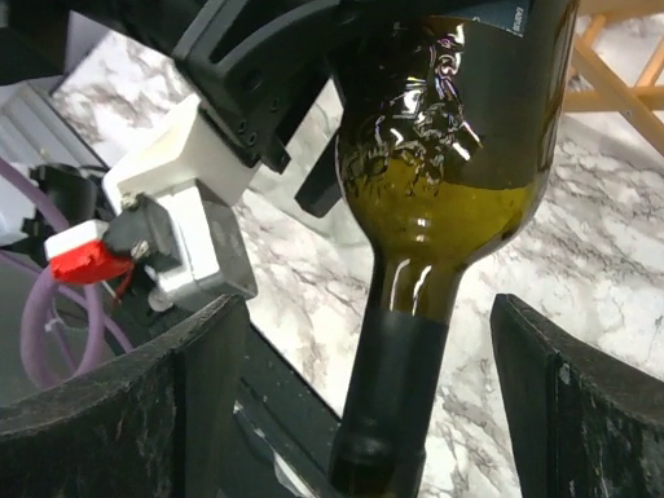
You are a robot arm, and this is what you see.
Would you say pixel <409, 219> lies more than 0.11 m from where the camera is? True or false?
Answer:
true
